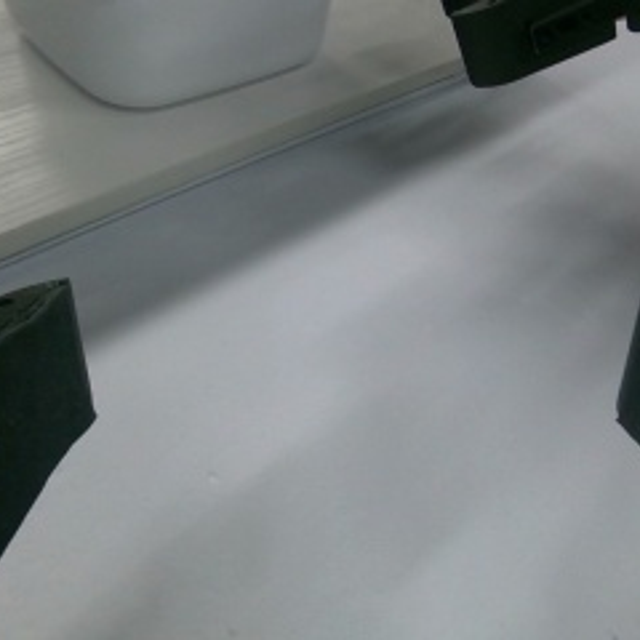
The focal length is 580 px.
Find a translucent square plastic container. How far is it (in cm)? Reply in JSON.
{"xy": [150, 52], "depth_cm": 20.0}
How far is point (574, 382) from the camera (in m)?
0.191
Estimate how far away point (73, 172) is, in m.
0.196
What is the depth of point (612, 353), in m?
0.201
